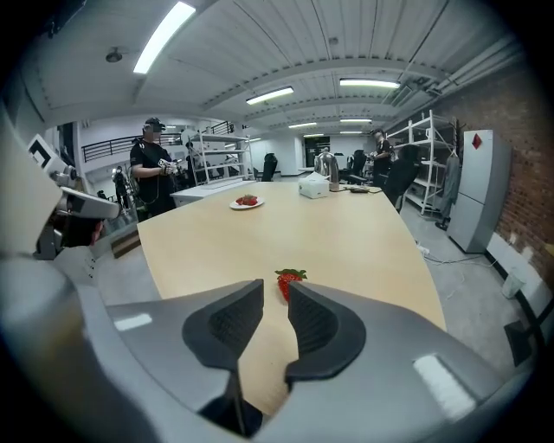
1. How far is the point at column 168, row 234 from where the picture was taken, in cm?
Looks like 36.3 cm.
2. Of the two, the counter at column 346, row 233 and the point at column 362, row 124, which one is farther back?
The point at column 362, row 124 is further.
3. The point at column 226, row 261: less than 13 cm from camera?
no
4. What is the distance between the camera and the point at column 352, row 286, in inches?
Close to 6.3 in.
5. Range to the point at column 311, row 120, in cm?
Estimated at 462.8 cm.
